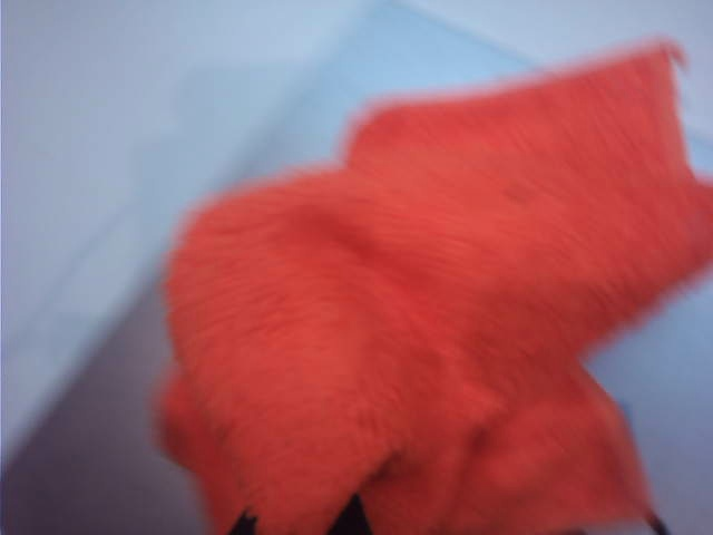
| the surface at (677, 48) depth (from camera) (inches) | 7 |
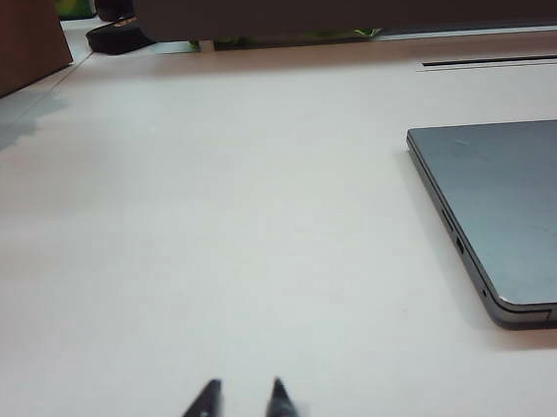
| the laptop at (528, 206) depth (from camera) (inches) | 12 |
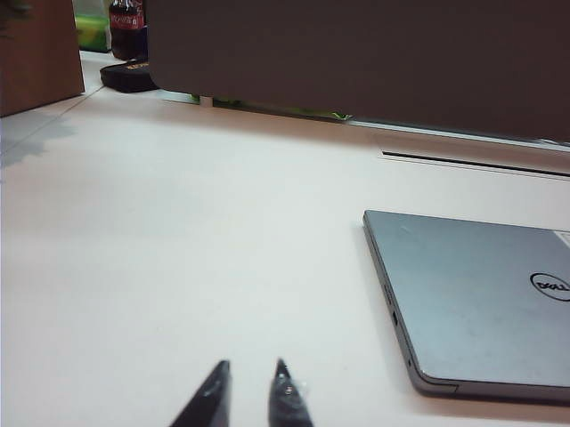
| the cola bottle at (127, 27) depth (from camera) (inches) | 37 |
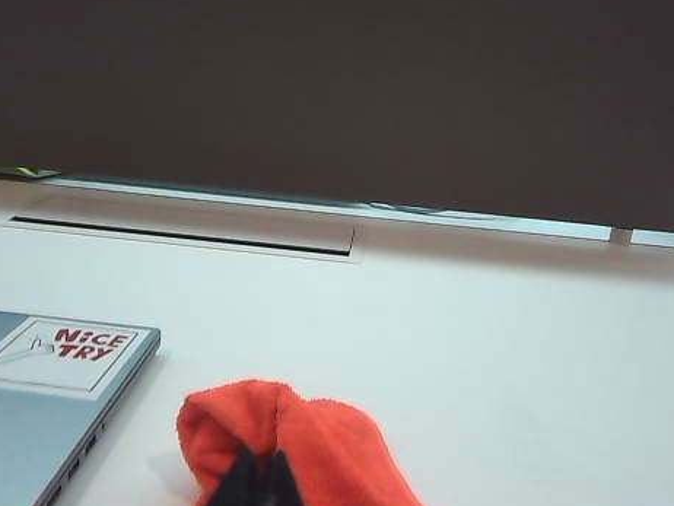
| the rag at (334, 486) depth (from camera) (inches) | 12 |
